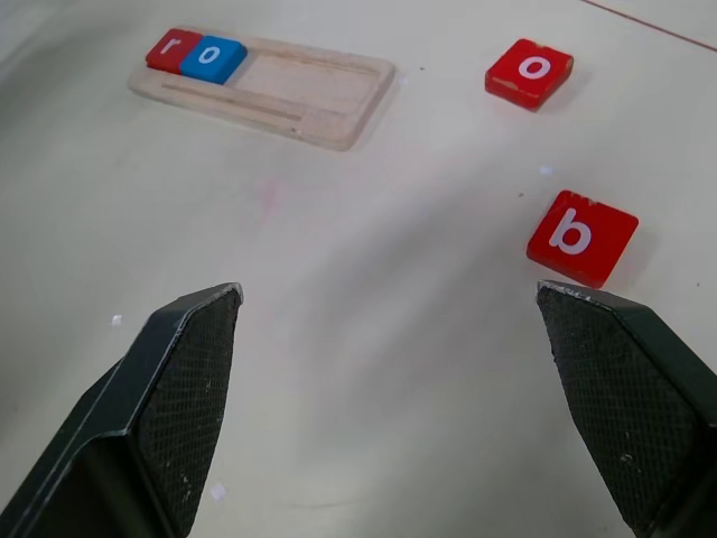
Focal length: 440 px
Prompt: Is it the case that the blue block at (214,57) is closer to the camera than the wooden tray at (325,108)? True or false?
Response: false

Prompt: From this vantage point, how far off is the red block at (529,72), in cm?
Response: Estimated at 20 cm.

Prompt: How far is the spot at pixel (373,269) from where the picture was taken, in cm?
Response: About 19 cm.

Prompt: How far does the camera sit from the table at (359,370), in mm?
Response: About 169 mm from the camera.

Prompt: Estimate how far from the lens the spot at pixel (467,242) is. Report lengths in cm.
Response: I'd say 18 cm.

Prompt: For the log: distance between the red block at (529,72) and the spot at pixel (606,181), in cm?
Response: 7 cm

